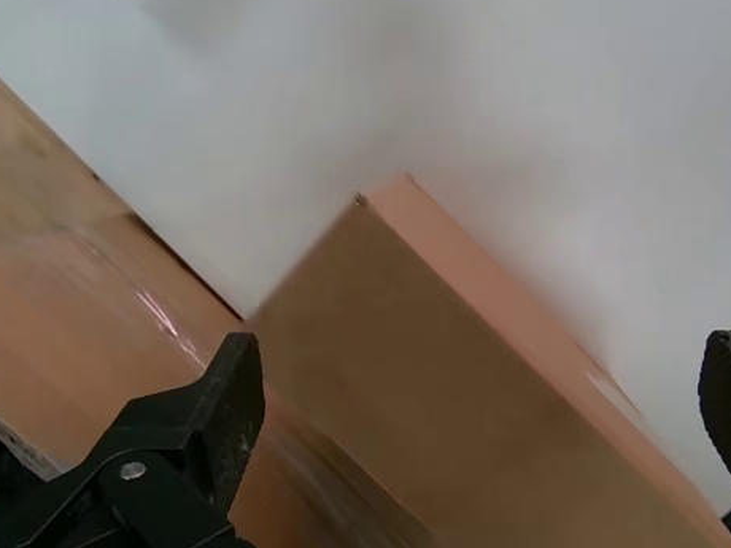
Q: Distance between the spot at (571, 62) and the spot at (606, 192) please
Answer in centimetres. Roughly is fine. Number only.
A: 8
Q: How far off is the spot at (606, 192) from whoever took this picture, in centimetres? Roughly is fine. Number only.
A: 41
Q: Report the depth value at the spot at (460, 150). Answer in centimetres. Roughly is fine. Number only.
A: 40
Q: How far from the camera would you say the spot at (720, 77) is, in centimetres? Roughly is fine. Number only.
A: 39
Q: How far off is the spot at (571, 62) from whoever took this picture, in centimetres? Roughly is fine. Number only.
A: 39
